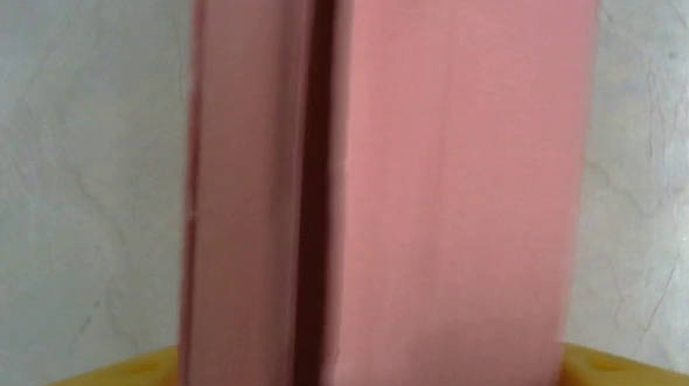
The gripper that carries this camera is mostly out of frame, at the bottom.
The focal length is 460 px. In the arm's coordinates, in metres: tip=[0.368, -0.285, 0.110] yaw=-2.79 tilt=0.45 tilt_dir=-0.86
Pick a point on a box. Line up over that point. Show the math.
Box: at (456, 208)
Going straight down, the gripper lands at: (370, 369)
Offset right in the picture ≈ 0.016 m
Offset up in the picture ≈ 0.033 m
Picture right, in the arm's axes = (cos(yaw), sin(yaw)) = (cos(-2.79), sin(-2.79)) = (-0.939, -0.344)
Picture up, in the arm's axes = (-sin(yaw), cos(yaw)) = (0.344, -0.939)
Move = offset right · picture right + offset up · picture up = 0.016 · (-0.939, -0.344) + 0.033 · (0.344, -0.939) = (-0.004, -0.036) m
Target = tip + move = (0.368, -0.285) + (-0.004, -0.036) = (0.364, -0.321) m
Length of the move = √((-0.004)² + (-0.036)²) = 0.036 m
Already lined up (within 0.02 m)? 0.036 ≥ 0.02, so no
